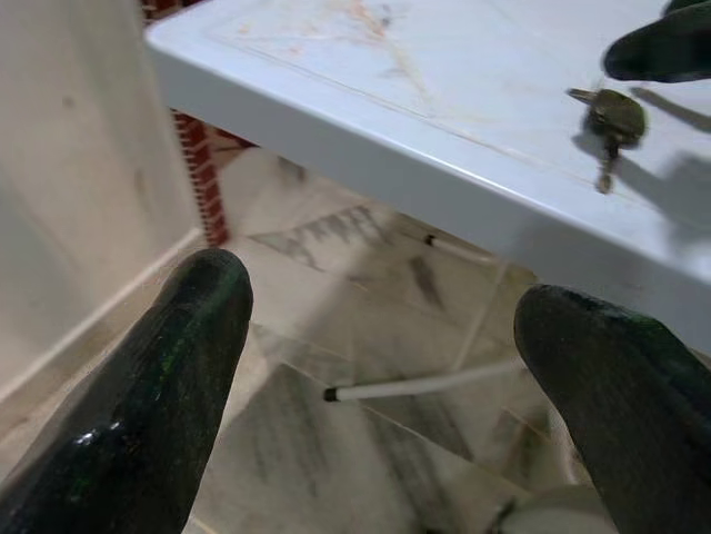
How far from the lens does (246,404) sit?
87.9cm

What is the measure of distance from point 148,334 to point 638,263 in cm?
20.7

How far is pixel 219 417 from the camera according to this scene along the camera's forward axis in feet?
0.279

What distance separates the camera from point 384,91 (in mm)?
268

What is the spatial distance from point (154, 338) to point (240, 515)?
85.1cm

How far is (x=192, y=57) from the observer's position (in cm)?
27.9

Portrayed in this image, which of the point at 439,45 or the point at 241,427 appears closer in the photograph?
the point at 439,45

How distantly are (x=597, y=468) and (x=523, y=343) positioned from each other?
31 mm

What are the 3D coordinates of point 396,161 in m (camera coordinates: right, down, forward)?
(0.020, -0.055, 0.240)

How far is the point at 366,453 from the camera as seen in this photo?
84.5cm

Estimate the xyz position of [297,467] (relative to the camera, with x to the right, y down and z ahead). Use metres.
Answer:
(-0.112, 0.370, 0.826)

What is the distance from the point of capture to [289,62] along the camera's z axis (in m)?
0.282

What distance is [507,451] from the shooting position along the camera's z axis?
0.859m

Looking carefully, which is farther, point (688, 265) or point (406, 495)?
point (406, 495)

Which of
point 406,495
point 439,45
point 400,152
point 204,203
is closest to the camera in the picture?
point 400,152

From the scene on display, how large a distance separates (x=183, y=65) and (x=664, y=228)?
0.920 feet

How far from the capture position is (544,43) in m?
0.321

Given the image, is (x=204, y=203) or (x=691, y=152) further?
(x=204, y=203)

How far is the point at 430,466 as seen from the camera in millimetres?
840

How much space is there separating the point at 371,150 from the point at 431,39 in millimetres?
127

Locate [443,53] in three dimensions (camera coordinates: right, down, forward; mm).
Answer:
(57, -141, 301)

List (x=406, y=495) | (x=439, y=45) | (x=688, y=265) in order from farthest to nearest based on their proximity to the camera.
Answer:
(x=406, y=495), (x=439, y=45), (x=688, y=265)
